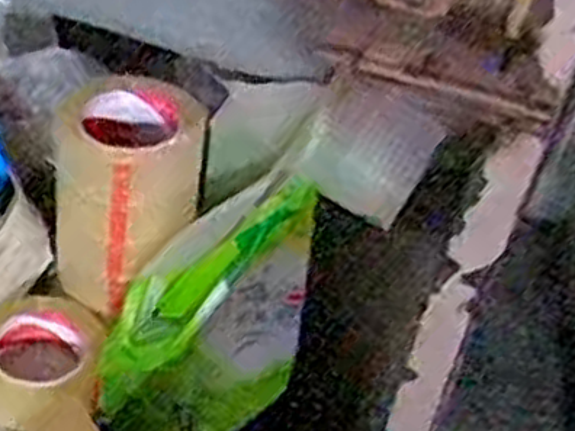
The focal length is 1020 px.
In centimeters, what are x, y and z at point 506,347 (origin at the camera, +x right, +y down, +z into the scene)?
(15.7, 9.9, 80.4)

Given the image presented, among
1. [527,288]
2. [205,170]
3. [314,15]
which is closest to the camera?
[314,15]

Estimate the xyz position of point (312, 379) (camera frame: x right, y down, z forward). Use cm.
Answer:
(2.1, 14.4, 91.0)

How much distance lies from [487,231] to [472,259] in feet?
0.082

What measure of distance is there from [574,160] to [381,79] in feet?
0.418

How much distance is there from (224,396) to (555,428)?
0.270m

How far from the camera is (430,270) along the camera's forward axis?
77.1 centimetres

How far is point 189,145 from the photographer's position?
2.715 feet

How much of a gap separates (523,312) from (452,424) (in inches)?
6.06

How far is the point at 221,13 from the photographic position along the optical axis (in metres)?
0.713

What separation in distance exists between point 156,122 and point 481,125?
253mm

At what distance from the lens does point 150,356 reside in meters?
0.767

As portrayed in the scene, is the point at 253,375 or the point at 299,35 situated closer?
the point at 299,35

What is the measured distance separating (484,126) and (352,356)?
0.262 meters

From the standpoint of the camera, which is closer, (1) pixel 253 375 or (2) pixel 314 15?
(2) pixel 314 15

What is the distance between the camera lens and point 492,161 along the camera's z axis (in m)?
0.709

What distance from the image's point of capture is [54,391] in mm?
771

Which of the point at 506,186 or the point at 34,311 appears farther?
the point at 34,311

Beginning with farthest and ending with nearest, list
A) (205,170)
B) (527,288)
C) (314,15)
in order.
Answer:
(205,170) > (527,288) > (314,15)

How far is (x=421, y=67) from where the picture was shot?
26.87 inches

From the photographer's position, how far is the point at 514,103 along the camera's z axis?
2.239 ft

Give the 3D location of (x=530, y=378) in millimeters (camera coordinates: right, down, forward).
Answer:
(177, 124, 819)

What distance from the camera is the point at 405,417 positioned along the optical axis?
2.930 feet
